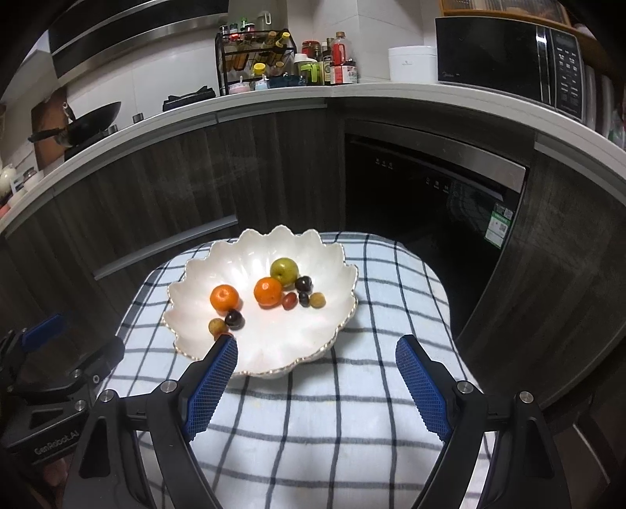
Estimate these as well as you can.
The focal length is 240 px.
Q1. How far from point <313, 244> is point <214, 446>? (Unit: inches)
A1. 13.3in

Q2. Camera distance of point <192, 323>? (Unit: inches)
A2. 12.5in

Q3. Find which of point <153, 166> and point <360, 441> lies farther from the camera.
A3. Point <153, 166>

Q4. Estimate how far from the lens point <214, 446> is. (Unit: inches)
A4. 8.0in

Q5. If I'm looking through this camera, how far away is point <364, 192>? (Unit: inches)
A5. 29.7in

